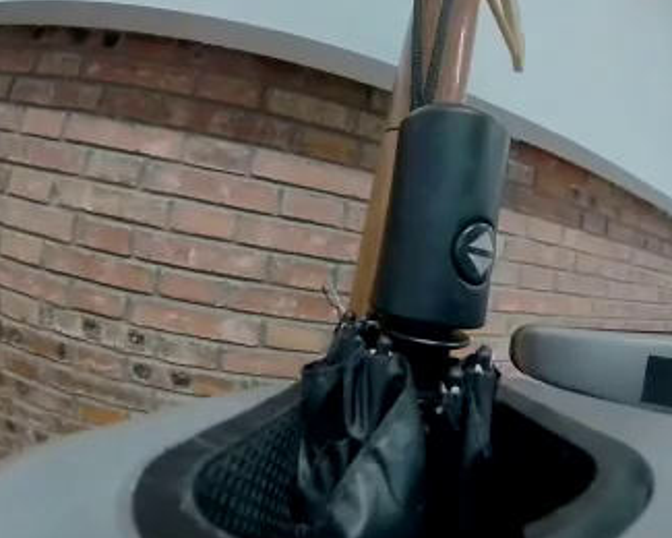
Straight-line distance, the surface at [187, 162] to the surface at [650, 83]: 107.5 cm.
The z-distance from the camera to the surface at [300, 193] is 53.3 cm.
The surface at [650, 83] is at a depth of 45.5 cm.
